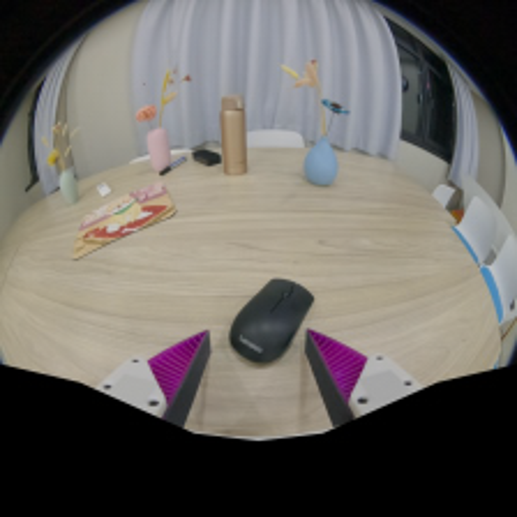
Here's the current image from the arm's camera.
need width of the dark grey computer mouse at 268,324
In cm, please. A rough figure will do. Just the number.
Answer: 6
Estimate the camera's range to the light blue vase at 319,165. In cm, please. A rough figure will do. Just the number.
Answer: 42
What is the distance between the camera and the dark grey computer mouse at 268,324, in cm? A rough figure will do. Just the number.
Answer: 18
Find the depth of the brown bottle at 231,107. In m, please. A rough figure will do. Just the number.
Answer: 0.37
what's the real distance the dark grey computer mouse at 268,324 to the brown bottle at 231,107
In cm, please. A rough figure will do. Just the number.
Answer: 46
